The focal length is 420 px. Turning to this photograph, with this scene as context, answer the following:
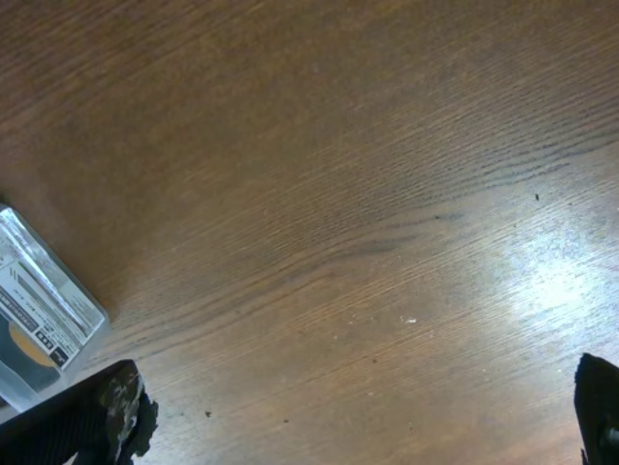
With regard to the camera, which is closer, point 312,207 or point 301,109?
point 301,109

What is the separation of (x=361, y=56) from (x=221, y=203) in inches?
5.00

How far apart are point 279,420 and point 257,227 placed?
166mm

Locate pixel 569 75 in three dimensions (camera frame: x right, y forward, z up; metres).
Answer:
(0.160, 0.243, 0.097)

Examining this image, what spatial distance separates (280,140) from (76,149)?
125 mm

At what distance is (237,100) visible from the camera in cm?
25.5

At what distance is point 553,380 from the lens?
0.325 metres

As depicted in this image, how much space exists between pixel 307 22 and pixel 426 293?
0.640 feet

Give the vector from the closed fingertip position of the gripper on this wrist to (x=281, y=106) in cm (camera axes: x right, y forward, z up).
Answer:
(-2.4, 16.1, 11.1)

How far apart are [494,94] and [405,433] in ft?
0.899

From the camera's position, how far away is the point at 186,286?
11.83 inches

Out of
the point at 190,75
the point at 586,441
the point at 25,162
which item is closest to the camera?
the point at 586,441

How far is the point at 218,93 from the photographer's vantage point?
254mm

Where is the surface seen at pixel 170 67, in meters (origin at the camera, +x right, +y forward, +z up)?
(-0.080, 0.250, 0.096)

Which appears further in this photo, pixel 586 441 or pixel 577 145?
pixel 577 145

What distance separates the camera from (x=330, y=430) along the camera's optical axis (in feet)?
1.134

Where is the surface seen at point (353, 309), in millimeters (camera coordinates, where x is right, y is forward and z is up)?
(33, 305, -56)

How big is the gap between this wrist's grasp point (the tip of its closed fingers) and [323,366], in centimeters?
23.8

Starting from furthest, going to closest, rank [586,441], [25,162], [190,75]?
[25,162] > [190,75] > [586,441]

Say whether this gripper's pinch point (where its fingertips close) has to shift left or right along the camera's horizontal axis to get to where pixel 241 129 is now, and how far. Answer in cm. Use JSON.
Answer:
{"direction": "left", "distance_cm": 4.9}

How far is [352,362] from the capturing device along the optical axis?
321mm

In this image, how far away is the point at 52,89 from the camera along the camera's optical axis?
0.256 m

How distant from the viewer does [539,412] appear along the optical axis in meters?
0.337

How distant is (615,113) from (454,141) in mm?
105

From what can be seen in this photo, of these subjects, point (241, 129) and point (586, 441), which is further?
point (241, 129)

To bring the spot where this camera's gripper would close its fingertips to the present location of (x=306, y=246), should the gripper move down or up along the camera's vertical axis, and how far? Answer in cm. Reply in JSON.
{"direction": "up", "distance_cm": 2.5}

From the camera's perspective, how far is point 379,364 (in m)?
0.322
